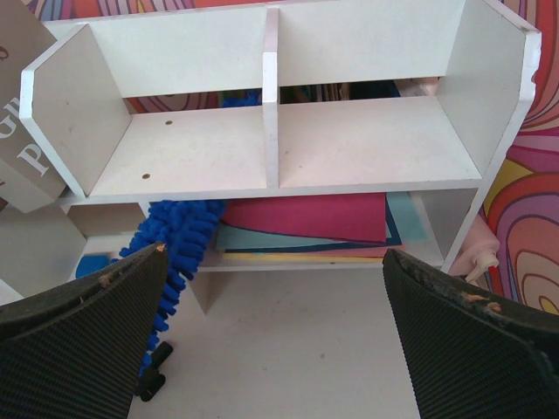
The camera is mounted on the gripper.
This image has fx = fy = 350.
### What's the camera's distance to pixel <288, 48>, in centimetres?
roughly 35.3 centimetres

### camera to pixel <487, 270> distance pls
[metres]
roughly 0.533 metres

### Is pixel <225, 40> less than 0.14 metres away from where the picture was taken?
no

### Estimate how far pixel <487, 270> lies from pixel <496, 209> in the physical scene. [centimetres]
roughly 10.6 centimetres

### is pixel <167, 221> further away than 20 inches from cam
no

